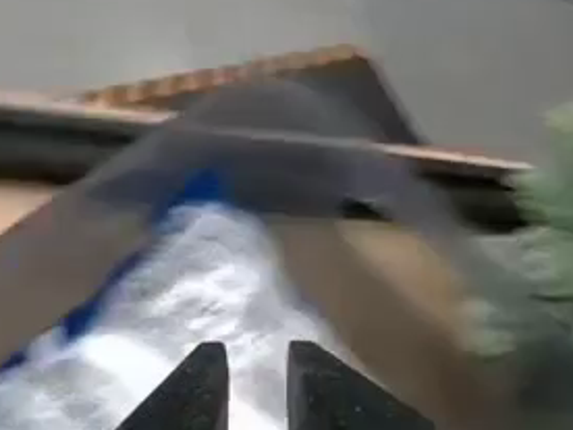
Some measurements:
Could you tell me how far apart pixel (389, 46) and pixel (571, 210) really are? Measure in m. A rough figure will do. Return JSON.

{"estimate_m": 1.5}

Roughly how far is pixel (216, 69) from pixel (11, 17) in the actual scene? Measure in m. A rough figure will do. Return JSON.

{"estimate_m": 0.4}

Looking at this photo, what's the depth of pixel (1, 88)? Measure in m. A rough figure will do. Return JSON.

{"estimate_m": 1.2}

